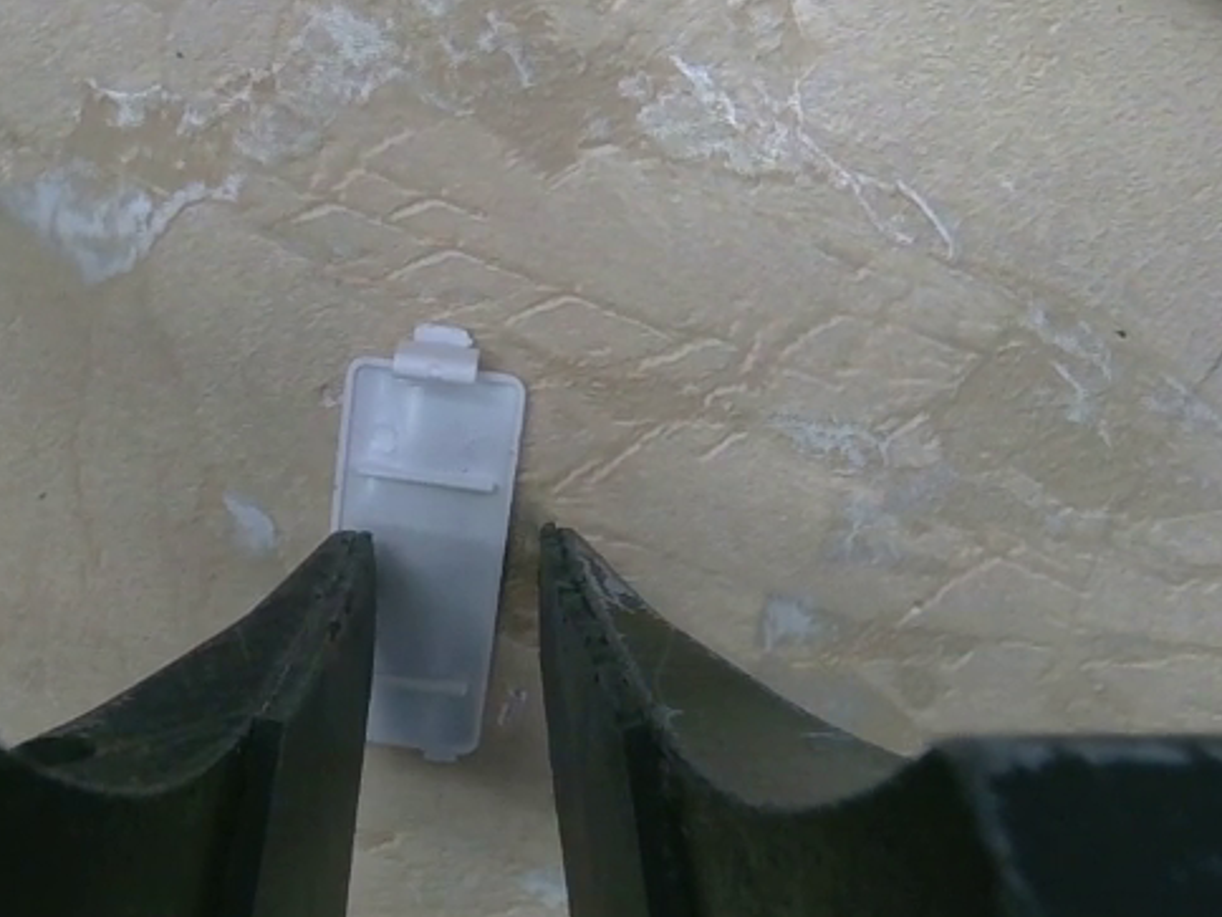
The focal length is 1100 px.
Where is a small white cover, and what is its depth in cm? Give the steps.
Pixel: (433, 413)
Edges: (391, 744), (443, 327)
Span in pixels = √((443 − 391)² + (744 − 327)²) = 420 px
True span ≈ 6.1 cm
Distance from the camera = focal length × true span / span in pixels = 1100 × 6.1 / 420 = 16.0 cm
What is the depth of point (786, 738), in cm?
7.6
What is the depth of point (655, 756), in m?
0.07
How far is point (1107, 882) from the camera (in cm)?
3.0
